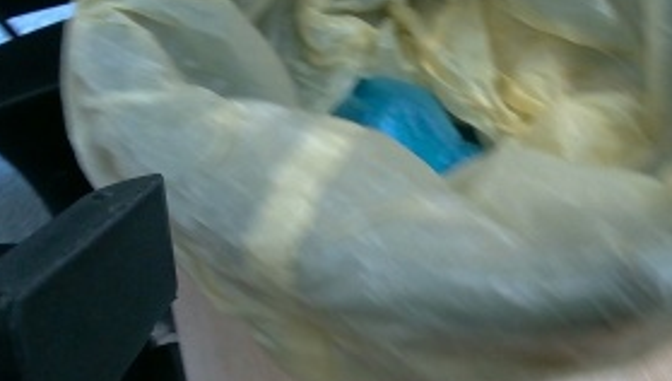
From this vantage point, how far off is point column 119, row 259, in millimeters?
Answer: ~75 millimeters
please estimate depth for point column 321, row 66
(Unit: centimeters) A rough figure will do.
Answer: ~27 centimeters
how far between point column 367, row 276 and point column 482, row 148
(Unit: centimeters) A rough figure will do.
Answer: ~16 centimeters
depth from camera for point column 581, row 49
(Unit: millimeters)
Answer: ~249 millimeters
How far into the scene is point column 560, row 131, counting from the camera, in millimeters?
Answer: ~239 millimeters
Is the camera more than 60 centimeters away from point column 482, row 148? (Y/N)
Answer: N
